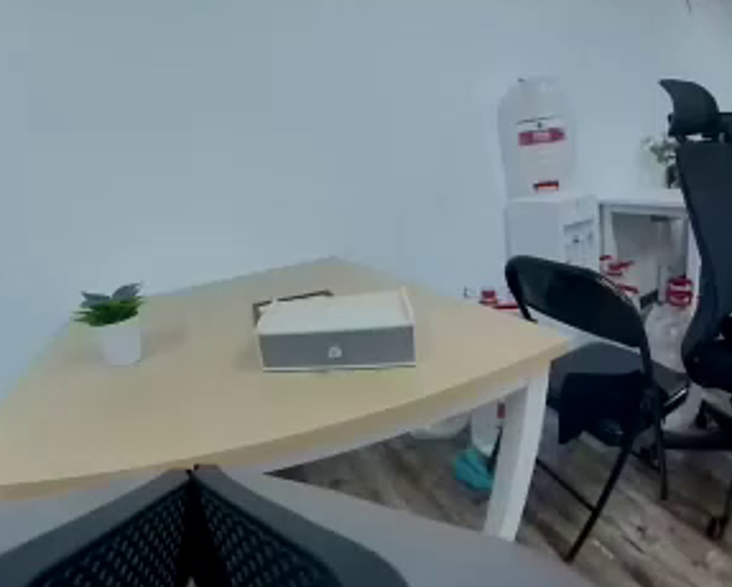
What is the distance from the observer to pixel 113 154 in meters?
1.052

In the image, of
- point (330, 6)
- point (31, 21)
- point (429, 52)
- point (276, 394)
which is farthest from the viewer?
point (429, 52)

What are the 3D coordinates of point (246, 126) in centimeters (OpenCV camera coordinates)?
(-38.4, -59.4, 125.1)

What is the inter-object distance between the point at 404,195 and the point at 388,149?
18.8 centimetres

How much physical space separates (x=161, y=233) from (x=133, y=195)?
168 mm

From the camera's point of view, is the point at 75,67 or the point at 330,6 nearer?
the point at 75,67

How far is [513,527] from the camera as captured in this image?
0.761m

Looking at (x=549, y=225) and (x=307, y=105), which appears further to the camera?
(x=549, y=225)

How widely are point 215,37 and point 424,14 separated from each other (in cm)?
88.6

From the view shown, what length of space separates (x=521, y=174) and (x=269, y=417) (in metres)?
1.618

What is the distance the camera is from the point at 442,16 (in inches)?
60.43

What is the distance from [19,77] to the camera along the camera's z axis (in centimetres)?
83.6

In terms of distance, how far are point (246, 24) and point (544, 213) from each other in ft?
4.440

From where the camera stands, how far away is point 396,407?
511 millimetres

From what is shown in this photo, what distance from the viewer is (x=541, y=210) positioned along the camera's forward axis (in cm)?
164.8

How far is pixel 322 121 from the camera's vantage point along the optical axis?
1.377m

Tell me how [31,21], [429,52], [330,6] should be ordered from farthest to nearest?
1. [429,52]
2. [330,6]
3. [31,21]

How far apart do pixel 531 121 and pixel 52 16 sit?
1.880m

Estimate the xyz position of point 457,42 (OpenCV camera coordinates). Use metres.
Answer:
(0.463, -1.043, 1.586)

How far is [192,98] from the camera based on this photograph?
3.756ft

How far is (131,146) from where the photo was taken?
107.7 cm

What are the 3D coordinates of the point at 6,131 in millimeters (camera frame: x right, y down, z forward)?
(-1157, -586, 851)

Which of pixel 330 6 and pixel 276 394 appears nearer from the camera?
pixel 276 394
